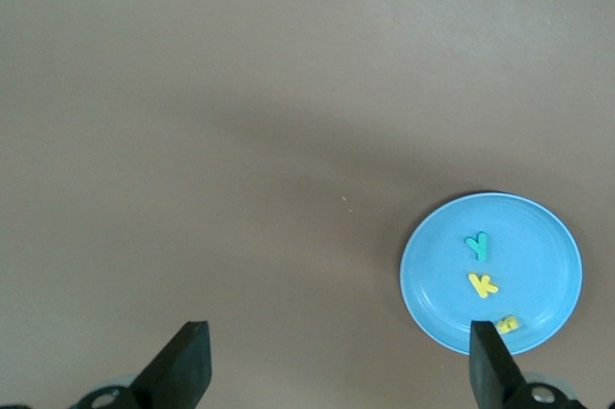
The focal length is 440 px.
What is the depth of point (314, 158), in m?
0.501
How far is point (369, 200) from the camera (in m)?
0.505
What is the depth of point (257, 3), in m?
0.471
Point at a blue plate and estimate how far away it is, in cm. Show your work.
Location: (527, 250)
Endpoints: (400, 273), (581, 273)
Size in the image = 581 − 400 = 181 px
Actual size ≈ 19.6 cm
Distance from the camera = focal length × actual size / size in the image = 440 × 19.6 / 181 = 47.6 cm
